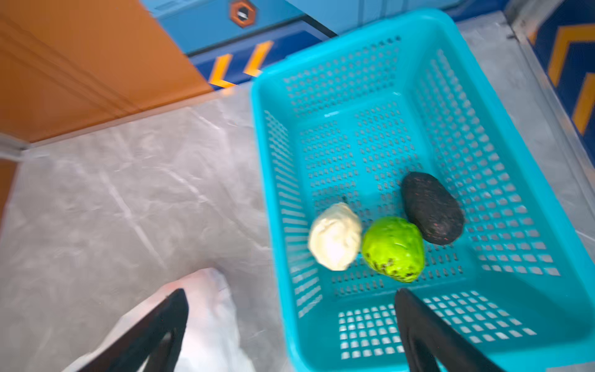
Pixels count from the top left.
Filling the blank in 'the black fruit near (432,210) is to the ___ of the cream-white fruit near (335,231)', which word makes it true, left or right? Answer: right
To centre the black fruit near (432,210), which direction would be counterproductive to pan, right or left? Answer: left
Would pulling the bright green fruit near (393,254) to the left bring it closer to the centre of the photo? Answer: yes
